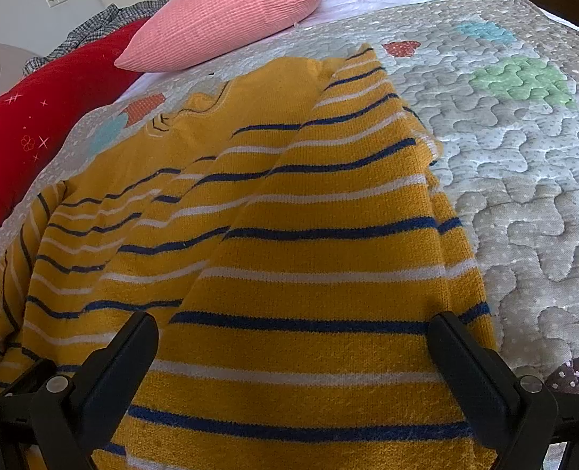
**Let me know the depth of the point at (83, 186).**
31.7 cm

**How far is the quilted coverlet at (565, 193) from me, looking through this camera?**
12.0 cm

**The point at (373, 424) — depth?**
8.8 cm

